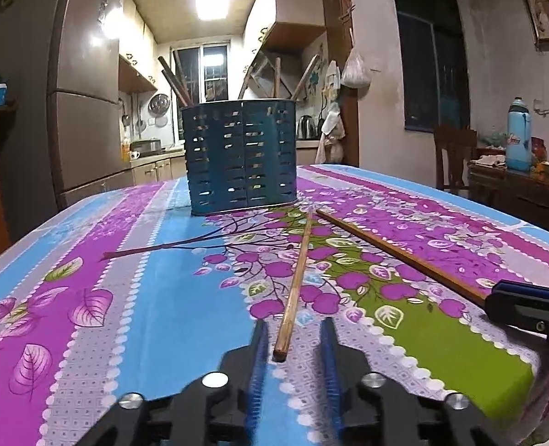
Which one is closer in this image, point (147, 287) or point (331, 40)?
point (147, 287)

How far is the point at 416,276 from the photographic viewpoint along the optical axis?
0.574ft

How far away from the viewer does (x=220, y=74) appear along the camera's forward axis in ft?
11.15

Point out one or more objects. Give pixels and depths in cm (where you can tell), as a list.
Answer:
- fridge [78,78]
- lighter chopstick [296,280]: 17.6 cm
- darker chopstick [399,252]: 20.6 cm
- blue perforated utensil holder [243,156]: 34.1 cm

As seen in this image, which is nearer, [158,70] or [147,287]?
[147,287]

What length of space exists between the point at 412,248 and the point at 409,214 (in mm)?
110

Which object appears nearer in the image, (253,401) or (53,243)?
(253,401)

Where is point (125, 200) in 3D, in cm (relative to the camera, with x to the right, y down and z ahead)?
(-31.0, -5.3, 53.1)

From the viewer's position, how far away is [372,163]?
5.412ft

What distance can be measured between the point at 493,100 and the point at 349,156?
5.049ft

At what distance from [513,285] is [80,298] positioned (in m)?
0.29

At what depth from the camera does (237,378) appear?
77mm

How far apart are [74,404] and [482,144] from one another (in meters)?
2.40

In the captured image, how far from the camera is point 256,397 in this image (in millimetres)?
77

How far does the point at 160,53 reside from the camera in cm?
302.2

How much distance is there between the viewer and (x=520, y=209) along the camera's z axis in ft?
2.50

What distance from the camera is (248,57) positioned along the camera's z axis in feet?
8.91

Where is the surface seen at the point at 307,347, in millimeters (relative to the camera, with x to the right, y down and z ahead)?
(15, 58, 122)
